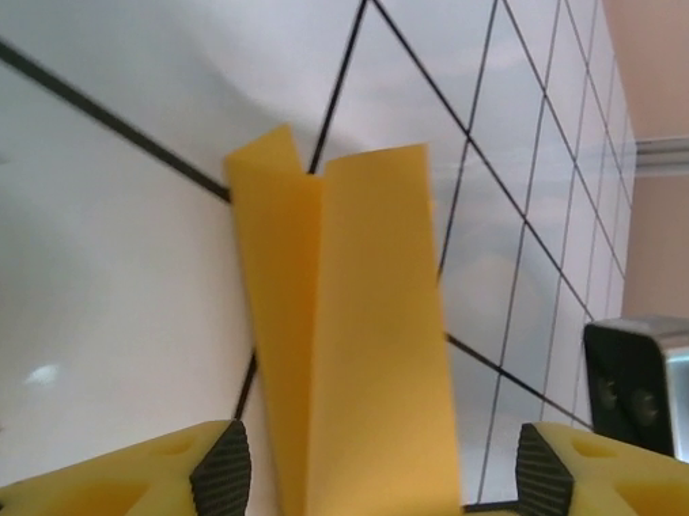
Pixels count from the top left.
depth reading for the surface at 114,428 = 12.4 cm
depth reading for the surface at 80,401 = 11.8 cm
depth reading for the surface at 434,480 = 12.9 cm
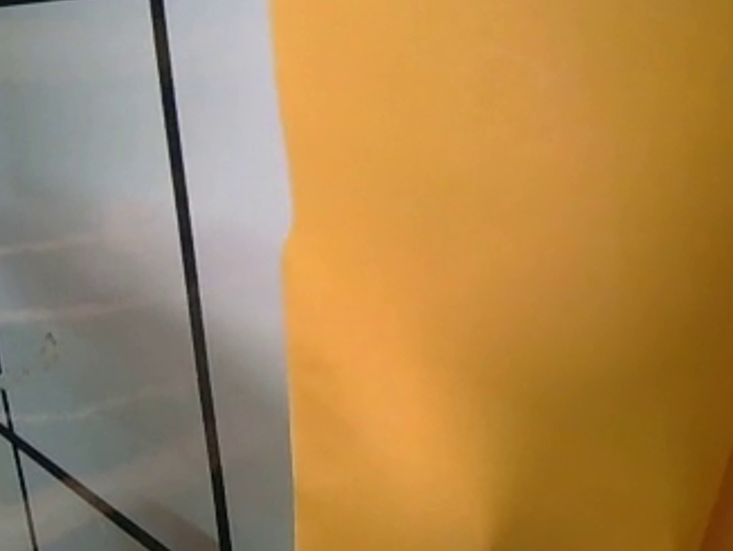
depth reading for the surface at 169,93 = 13.0 cm
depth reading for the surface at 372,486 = 10.1 cm
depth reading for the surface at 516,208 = 7.5 cm
